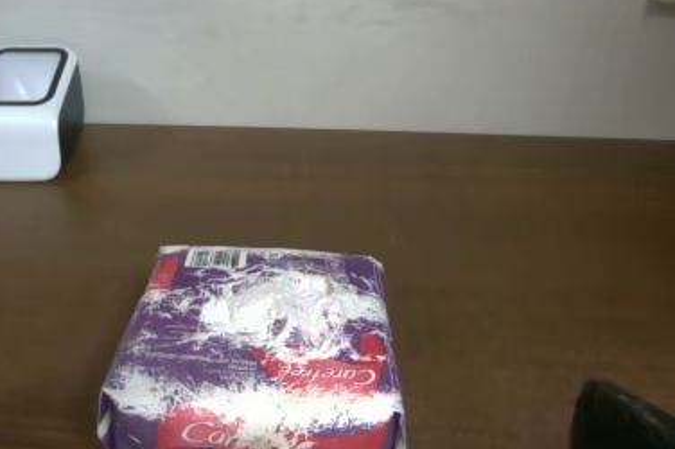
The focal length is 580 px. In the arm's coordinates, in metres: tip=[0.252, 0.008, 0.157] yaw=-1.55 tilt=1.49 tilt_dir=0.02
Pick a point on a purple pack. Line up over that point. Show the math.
Purple pack: pixel (250, 404)
Going straight down, the gripper lands: below the image
Gap right in the image ~ -0.008 m
Gap up in the image ~ 0.102 m
Image right, in the arm's axes = (cos(yaw), sin(yaw)) = (cos(-1.55), sin(-1.55)) = (0.021, -1.000)
Image up, in the arm's axes = (-sin(yaw), cos(yaw)) = (1.000, 0.021)
Move = gap right * image right + gap up * image up = -0.008 * (0.021, -1.000) + 0.102 * (1.000, 0.021) = (0.102, 0.010) m
Goal = tip + move = (0.252, 0.008) + (0.102, 0.010) = (0.354, 0.018) m
Length of the move = sqrt(0.102**2 + 0.010**2) = 0.102 m
Already lined up (within 0.02 m)? 0.102 >= 0.02, so no
